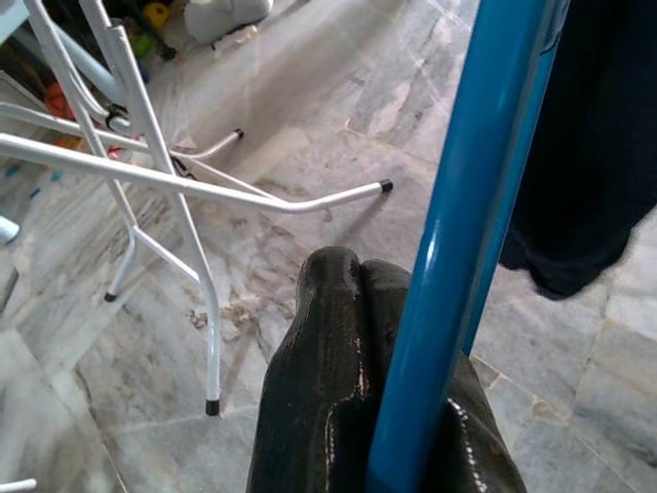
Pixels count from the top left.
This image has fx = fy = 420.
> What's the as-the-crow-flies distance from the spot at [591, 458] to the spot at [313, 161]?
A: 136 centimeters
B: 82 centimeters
B
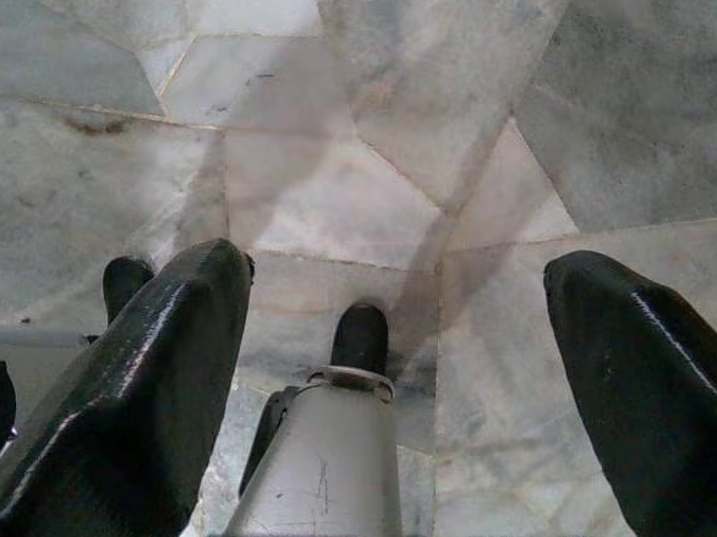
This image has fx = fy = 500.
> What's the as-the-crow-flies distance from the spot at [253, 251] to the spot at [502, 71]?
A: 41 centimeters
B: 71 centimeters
A
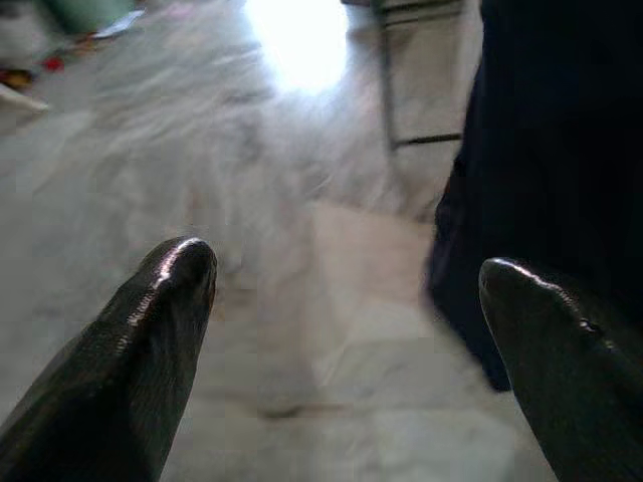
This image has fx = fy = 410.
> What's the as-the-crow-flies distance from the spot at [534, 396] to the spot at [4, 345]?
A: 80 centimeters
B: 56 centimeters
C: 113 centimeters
C
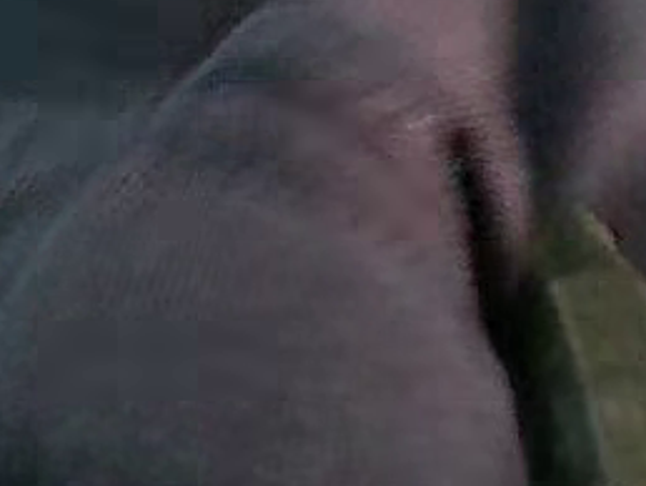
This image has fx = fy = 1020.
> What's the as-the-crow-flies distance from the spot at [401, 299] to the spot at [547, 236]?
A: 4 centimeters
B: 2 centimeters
B
